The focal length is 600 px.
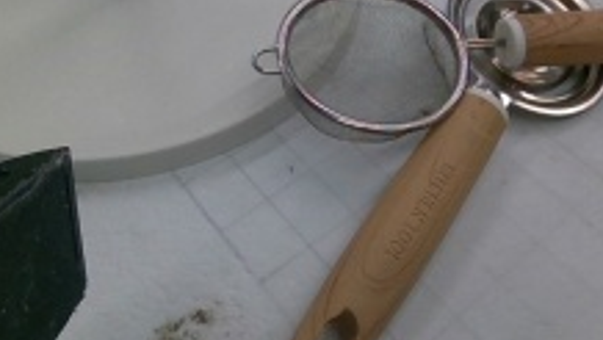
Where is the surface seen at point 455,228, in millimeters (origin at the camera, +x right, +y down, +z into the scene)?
(51, 19, 201)

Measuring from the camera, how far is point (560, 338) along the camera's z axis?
180 millimetres

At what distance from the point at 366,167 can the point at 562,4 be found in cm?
11.4

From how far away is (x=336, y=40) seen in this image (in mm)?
240

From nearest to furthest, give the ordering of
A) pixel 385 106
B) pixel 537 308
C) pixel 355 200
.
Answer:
pixel 537 308 < pixel 355 200 < pixel 385 106

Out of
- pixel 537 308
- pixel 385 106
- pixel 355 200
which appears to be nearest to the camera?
pixel 537 308

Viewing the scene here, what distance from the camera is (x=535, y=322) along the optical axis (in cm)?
18.3

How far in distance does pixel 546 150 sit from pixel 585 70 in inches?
1.53

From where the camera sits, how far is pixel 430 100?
0.233 meters

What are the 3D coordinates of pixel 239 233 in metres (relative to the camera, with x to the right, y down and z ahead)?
(-0.021, 0.021, 0.202)

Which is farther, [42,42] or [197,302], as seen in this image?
[42,42]

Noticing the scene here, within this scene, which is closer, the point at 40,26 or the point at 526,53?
the point at 526,53

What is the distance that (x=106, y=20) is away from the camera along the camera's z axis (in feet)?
0.812

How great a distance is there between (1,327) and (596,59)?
21.8cm

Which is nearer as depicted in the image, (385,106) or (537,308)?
(537,308)

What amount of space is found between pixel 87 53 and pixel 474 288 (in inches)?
6.66

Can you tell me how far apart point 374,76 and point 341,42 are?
0.064 ft

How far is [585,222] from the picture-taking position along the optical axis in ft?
0.660

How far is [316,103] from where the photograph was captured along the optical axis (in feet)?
0.659

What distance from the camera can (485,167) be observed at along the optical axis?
215mm

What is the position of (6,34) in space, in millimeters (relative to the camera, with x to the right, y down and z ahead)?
(-121, -56, 244)

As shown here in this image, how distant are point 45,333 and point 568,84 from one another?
8.05 inches

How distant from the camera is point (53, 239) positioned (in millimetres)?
85
